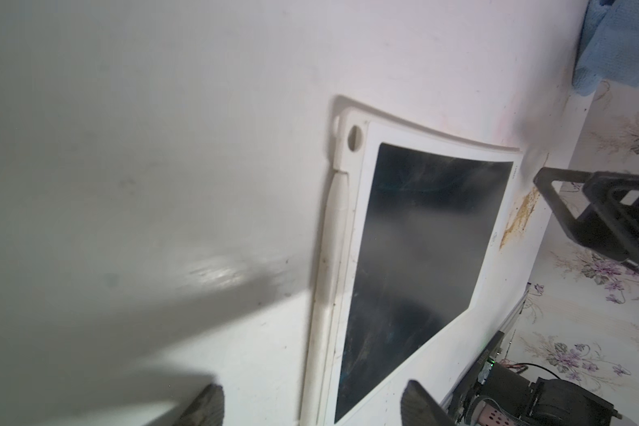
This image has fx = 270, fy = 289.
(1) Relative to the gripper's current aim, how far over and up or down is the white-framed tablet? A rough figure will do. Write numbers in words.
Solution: seven centimetres to the right; four centimetres up
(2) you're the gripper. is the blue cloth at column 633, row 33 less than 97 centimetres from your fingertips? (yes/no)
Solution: yes
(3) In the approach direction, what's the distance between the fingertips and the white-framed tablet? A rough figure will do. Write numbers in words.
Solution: nine centimetres
